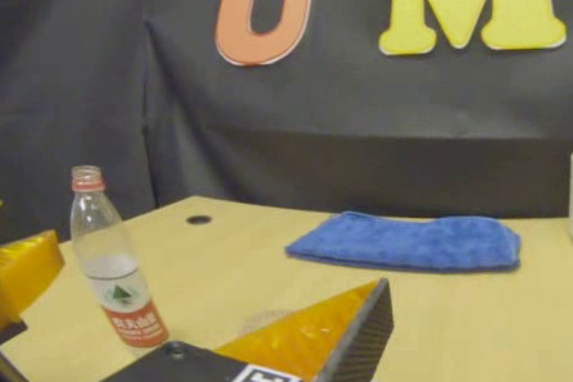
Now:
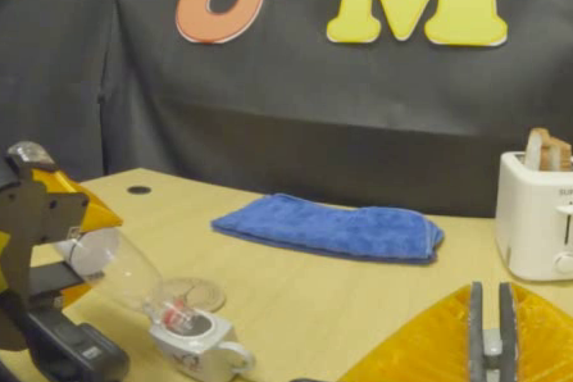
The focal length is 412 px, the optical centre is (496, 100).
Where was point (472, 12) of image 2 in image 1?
[528, 15]
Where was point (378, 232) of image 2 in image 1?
[459, 243]
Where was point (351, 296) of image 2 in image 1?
[448, 309]
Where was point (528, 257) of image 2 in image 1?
out of view
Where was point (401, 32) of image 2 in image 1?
[458, 40]
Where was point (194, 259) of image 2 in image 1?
[274, 288]
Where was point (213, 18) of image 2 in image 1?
[256, 39]
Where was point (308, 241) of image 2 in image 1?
[390, 257]
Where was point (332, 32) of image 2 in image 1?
[385, 45]
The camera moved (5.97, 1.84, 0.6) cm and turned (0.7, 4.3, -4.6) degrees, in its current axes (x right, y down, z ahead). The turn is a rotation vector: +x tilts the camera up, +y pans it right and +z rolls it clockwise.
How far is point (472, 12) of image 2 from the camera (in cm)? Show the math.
Same point in image 1: (528, 15)
Lens distortion: too large to triangulate
Depth by eye: about 72.5 cm
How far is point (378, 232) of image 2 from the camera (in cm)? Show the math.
Same point in image 1: (459, 243)
Lens distortion: too large to triangulate
Depth by eye: about 58.4 cm
